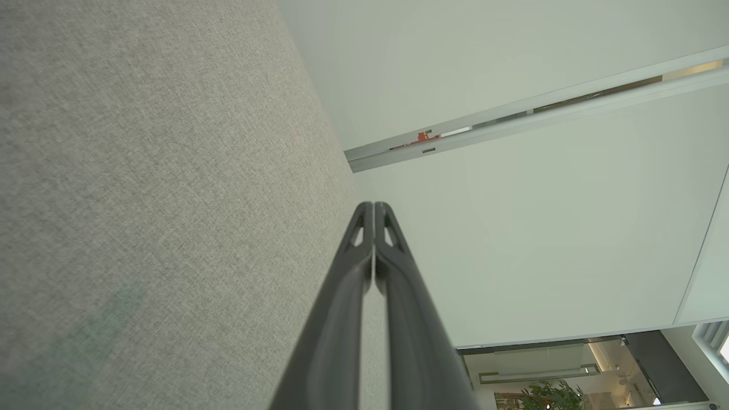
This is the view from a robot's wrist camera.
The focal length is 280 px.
distance the surface at 576,233 and the surface at 612,60
Answer: ~19.6 inches
Give me the range from the camera to the surface at 117,20.
Answer: ~5.7 inches
For this image, determine the depth of the surface at 197,387.
Answer: ~5.9 inches
